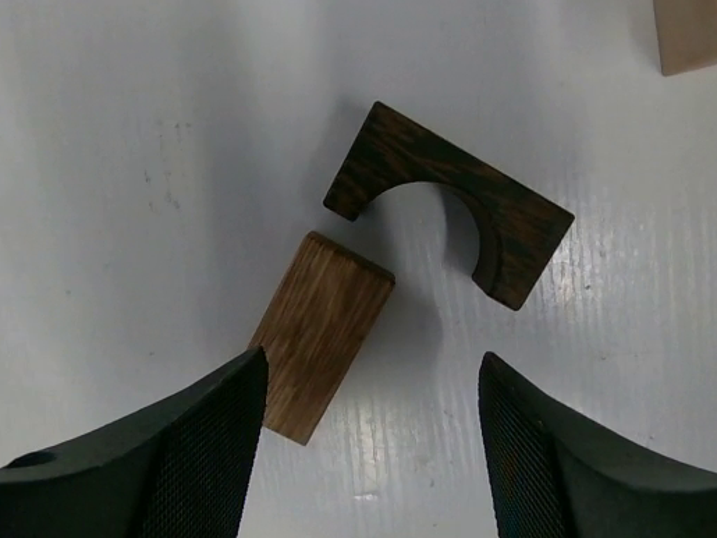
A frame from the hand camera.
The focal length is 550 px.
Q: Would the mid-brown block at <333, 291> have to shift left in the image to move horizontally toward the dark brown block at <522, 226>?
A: no
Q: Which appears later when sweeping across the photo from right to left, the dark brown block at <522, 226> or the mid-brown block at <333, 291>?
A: the mid-brown block
